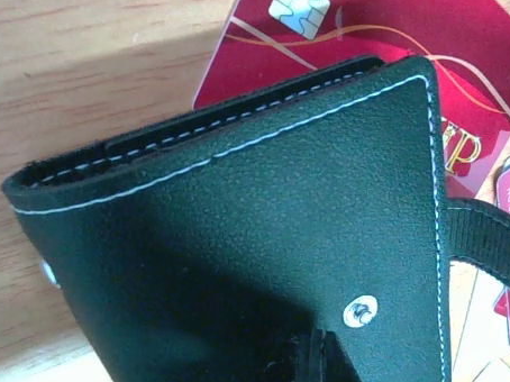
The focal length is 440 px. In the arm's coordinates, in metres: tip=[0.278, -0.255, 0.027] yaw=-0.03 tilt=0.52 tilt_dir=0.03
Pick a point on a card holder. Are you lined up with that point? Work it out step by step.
Card holder: pixel (205, 234)
Spot straight below the gripper: (274, 311)
Gap right in the image ≈ -0.020 m
Gap up in the image ≈ 0.036 m
Image right, in the arm's axes = (cos(yaw), sin(yaw)) = (cos(-0.03), sin(-0.03)) = (1.000, -0.030)
Image up, in the arm's axes = (-sin(yaw), cos(yaw)) = (0.030, 1.000)
Move = gap right × image right + gap up × image up = -0.020 × (1.000, -0.030) + 0.036 × (0.030, 1.000) = (-0.019, 0.037) m
Target = tip + move = (0.278, -0.255) + (-0.019, 0.037) = (0.259, -0.218) m
Distance to move = √((-0.019)² + 0.037²) = 0.042 m
Lined up (within 0.02 m)? 0.042 ≥ 0.02, so no
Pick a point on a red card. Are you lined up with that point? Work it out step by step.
Red card: pixel (325, 0)
Spot straight below the gripper: (274, 311)
Gap right in the image ≈ 0.012 m
Gap up in the image ≈ 0.070 m
Image right, in the arm's axes = (cos(yaw), sin(yaw)) = (cos(-0.03), sin(-0.03)) = (1.000, -0.030)
Image up, in the arm's axes = (-sin(yaw), cos(yaw)) = (0.030, 1.000)
Move = gap right × image right + gap up × image up = 0.012 × (1.000, -0.030) + 0.070 × (0.030, 1.000) = (0.014, 0.070) m
Target = tip + move = (0.278, -0.255) + (0.014, 0.070) = (0.292, -0.185) m
Distance to move = √(0.014² + 0.070²) = 0.071 m
Lined up (within 0.02 m)? 0.071 ≥ 0.02, so no
